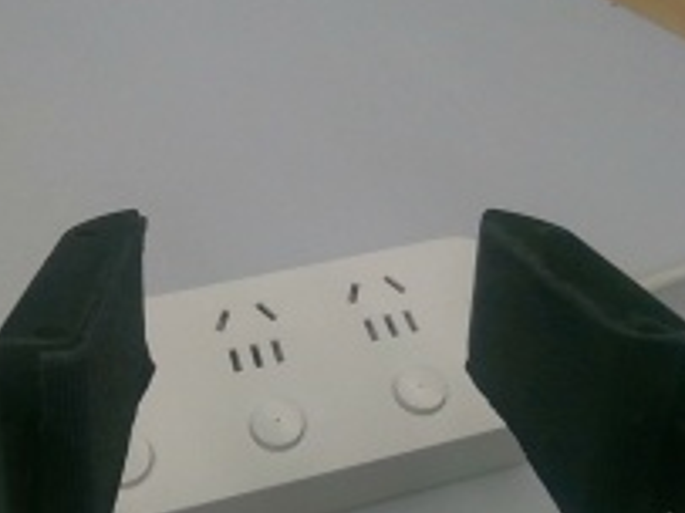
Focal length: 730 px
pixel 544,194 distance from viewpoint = 31.1 centimetres
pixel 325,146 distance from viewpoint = 31.5 centimetres
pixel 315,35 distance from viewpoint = 36.5 centimetres
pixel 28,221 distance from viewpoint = 27.2 centimetres
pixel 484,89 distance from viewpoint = 35.0 centimetres
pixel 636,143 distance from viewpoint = 33.6 centimetres
